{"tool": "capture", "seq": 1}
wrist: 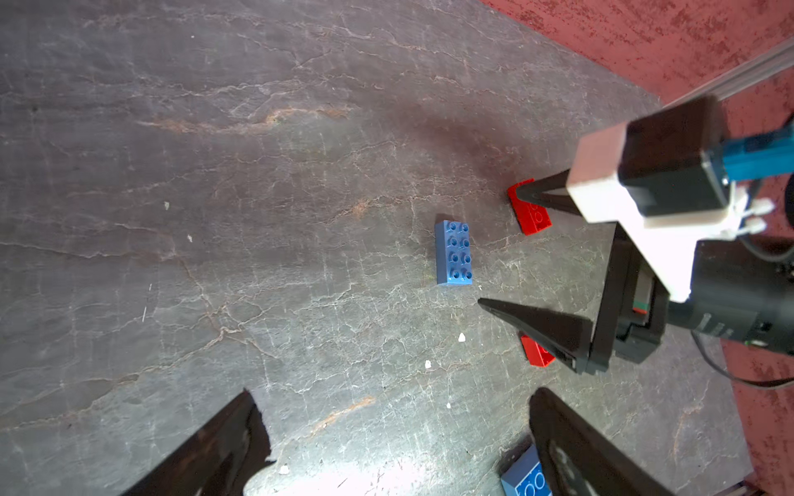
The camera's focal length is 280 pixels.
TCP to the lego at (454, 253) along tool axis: 194 millimeters
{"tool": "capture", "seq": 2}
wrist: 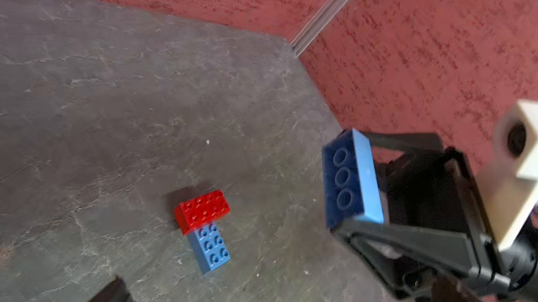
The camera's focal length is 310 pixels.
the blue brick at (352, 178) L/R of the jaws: Right
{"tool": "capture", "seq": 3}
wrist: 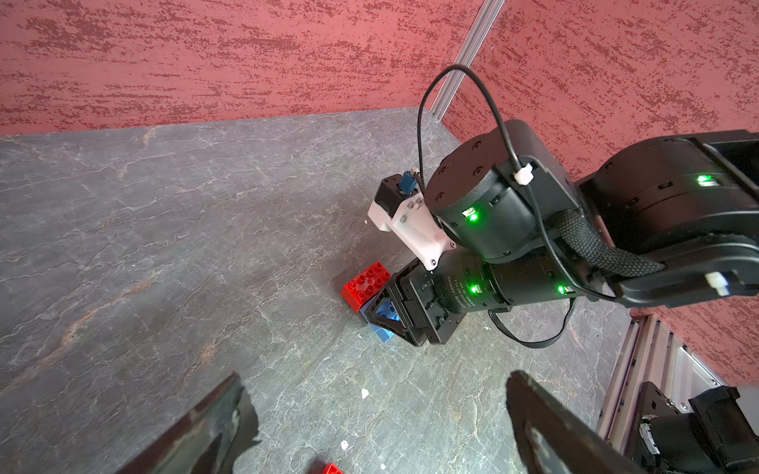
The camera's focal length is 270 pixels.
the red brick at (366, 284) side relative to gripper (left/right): Left
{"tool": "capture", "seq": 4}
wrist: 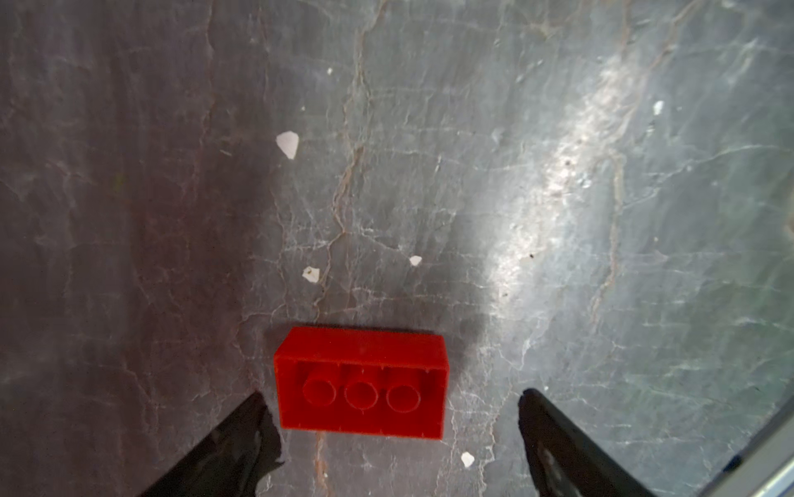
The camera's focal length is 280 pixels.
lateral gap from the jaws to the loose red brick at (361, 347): 13 millimeters left
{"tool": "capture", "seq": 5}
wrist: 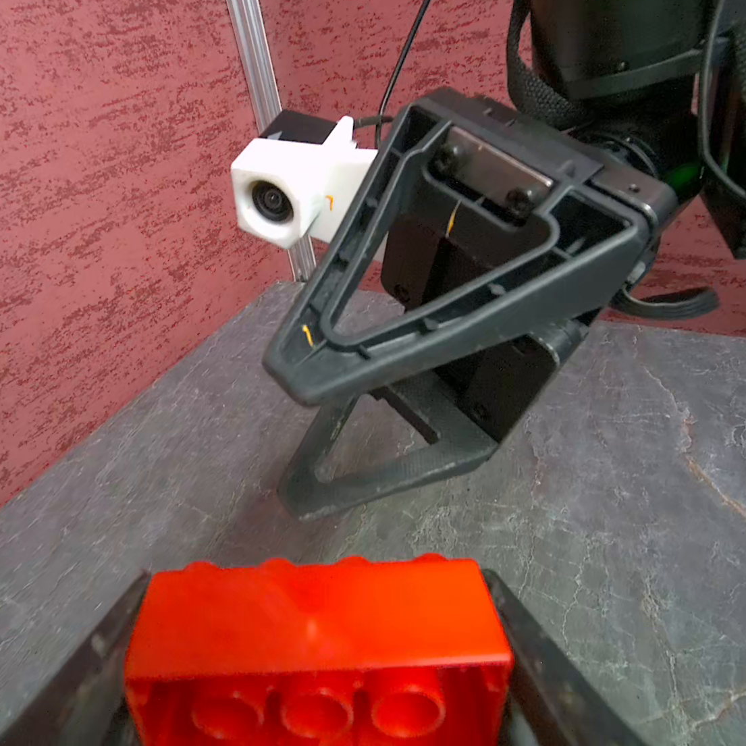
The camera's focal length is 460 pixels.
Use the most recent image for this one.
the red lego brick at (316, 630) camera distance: 75 millimeters
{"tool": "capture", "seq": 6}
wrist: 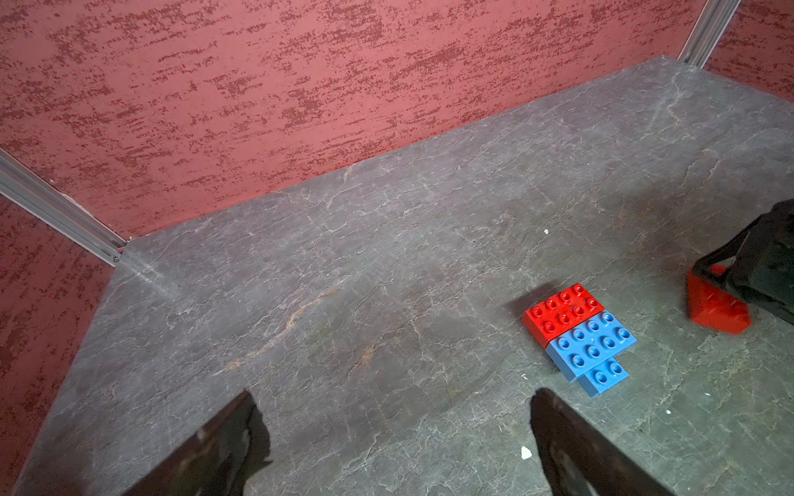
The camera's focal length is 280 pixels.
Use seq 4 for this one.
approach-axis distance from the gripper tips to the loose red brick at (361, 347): 18 millimeters
